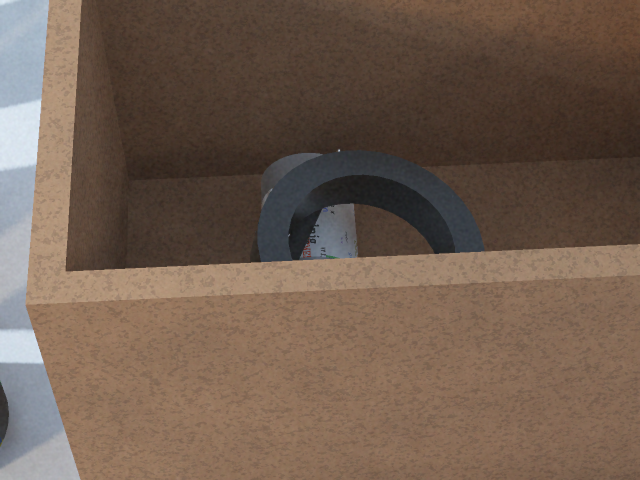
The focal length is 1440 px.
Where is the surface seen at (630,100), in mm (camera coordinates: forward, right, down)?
(730, 157, -70)

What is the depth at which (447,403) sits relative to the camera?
591mm

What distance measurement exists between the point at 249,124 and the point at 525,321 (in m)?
0.235

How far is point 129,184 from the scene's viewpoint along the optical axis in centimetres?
75.9

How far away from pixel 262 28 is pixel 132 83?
0.073 meters

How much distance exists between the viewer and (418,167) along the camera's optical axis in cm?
67.0

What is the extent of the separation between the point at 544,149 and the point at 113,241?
23.4 cm

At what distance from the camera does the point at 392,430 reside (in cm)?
60.8

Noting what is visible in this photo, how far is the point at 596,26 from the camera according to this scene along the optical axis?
68.5cm

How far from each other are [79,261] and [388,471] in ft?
0.569

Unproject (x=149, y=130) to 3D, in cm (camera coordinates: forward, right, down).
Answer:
(72.9, -8.6, -5.5)

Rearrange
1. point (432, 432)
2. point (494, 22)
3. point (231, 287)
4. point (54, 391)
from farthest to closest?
point (494, 22) → point (432, 432) → point (54, 391) → point (231, 287)

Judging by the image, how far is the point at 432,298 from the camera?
1.729 feet

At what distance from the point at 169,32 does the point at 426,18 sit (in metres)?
0.120

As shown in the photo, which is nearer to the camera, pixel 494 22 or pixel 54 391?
pixel 54 391

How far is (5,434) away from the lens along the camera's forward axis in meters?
0.670

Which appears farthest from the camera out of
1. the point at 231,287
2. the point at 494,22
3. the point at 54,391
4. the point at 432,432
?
the point at 494,22

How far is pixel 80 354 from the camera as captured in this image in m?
0.545

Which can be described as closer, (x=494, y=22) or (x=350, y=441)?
(x=350, y=441)

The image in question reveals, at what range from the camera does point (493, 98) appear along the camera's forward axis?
723 millimetres

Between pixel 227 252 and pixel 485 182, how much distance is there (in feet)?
0.463

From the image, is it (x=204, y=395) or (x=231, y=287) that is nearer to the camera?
(x=231, y=287)

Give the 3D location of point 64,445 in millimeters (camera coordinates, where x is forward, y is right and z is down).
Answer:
(673, -119, 96)
